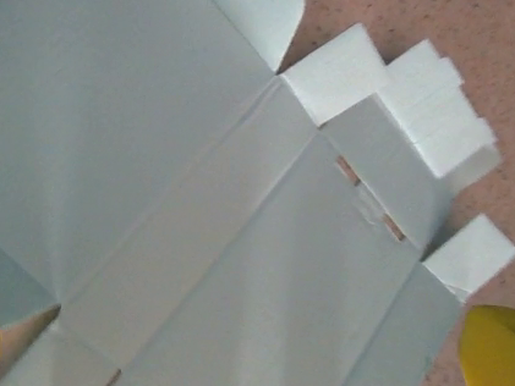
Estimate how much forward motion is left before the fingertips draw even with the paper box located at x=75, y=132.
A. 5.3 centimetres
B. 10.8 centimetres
B.
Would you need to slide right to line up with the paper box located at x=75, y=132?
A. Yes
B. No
B.
